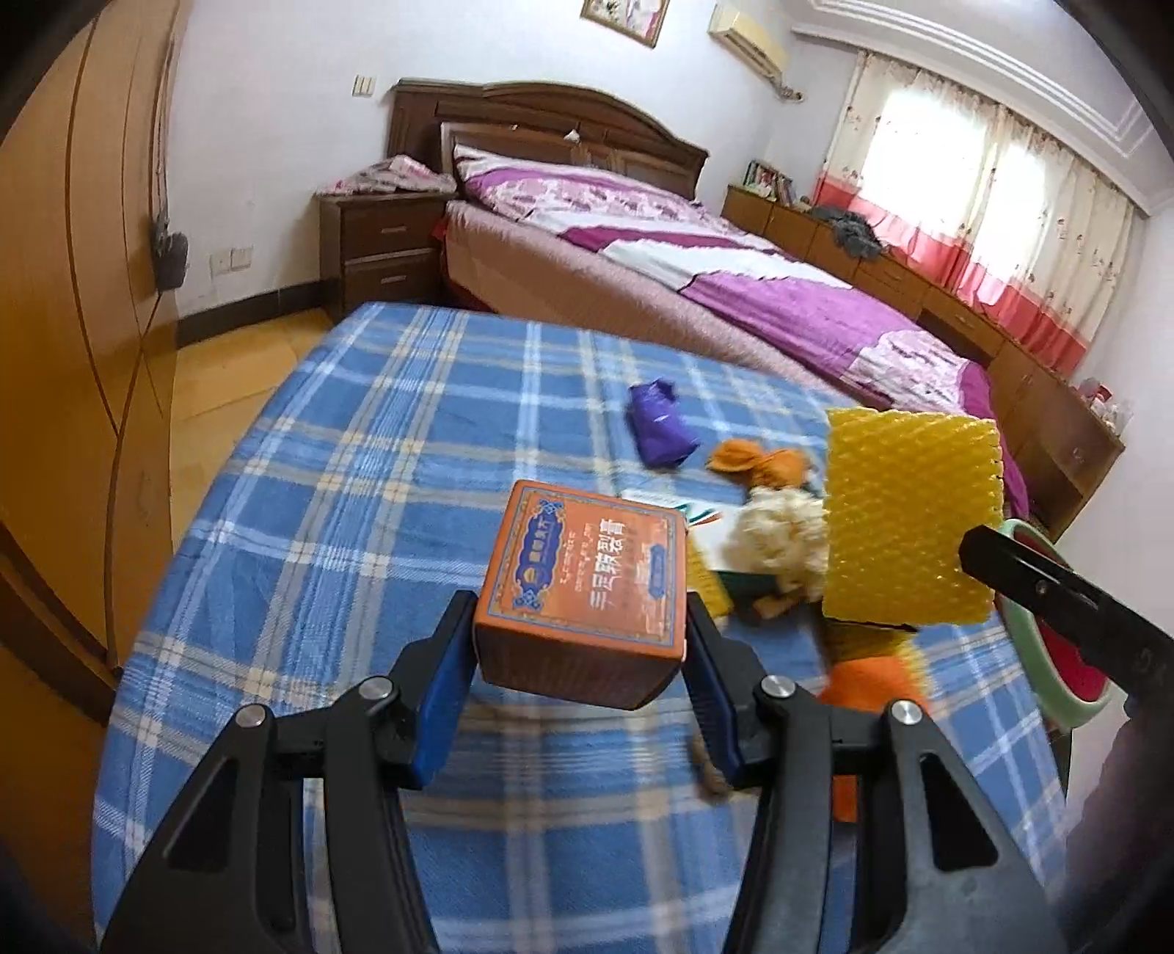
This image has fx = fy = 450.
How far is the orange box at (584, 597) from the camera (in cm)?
10.2
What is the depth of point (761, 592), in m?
0.21
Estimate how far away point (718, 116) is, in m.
2.24
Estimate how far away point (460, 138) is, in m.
1.39
